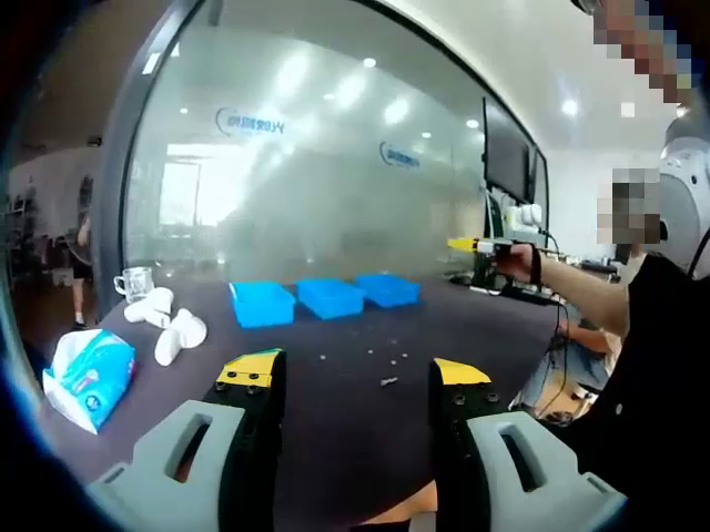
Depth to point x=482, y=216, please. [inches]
56.2 inches
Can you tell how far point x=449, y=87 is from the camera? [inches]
44.3 inches
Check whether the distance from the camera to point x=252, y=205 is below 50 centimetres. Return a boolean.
false
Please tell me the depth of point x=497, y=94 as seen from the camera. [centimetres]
149.4 centimetres
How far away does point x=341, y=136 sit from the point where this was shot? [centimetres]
79.6 centimetres
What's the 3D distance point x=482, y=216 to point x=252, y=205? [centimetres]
138.7 centimetres
